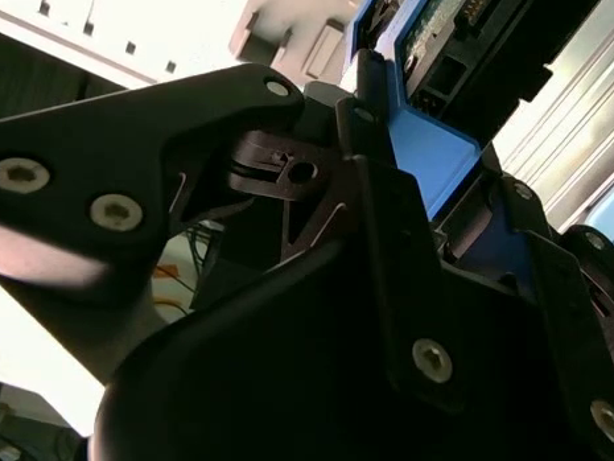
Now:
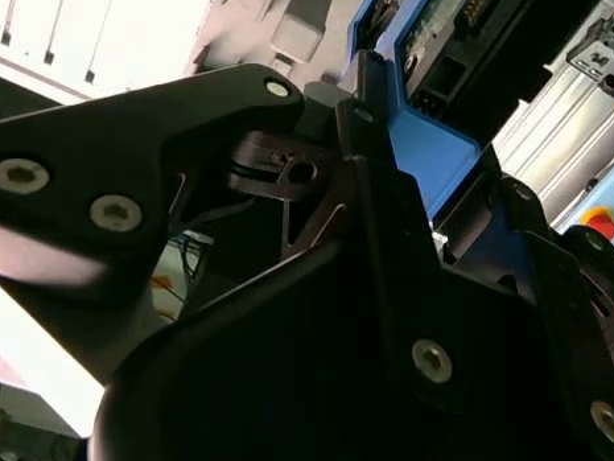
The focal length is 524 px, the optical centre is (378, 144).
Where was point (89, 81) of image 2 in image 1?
[130, 52]
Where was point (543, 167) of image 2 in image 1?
[591, 133]
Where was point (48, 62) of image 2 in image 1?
[87, 33]
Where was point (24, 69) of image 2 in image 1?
[63, 40]
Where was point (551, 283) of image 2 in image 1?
on the gripper
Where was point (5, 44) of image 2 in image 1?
[44, 13]
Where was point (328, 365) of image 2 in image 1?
on the gripper
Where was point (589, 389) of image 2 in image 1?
on the gripper
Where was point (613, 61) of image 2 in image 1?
out of view
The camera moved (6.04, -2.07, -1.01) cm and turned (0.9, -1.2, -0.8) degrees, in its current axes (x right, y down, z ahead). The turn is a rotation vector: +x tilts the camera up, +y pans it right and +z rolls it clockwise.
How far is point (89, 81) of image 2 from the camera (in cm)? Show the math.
Same point in image 1: (130, 52)
Lens distortion: small
Without the rotation = (130, 52) rotated by (-0.9, 1.2, 0.8) degrees = (145, 58)
Shift in x = 145 − 89 = 56 px
Pixels from centre = 145 − 378 = -233 px
Depth = (focal length × move right − pixels from centre × move ahead) ÷ shift = (524 × 6.04 − (-233) × (-1.01)) ÷ 56 = (3164.96 − 235.33) ÷ 56 = 2929.63 ÷ 56 = 52.3 cm
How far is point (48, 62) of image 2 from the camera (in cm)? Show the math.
Same point in image 1: (87, 33)
Lens distortion: small
Without the rotation = (87, 33) rotated by (-0.9, 1.2, 0.8) degrees = (104, 39)
Shift in x = 104 − 48 = 56 px
Pixels from centre = 104 − 378 = -274 px
Depth = (focal length × move right − pixels from centre × move ahead) ÷ shift = (524 × 6.04 − (-274) × (-1.01)) ÷ 56 = (3164.96 − 276.74) ÷ 56 = 2888.22 ÷ 56 = 51.6 cm
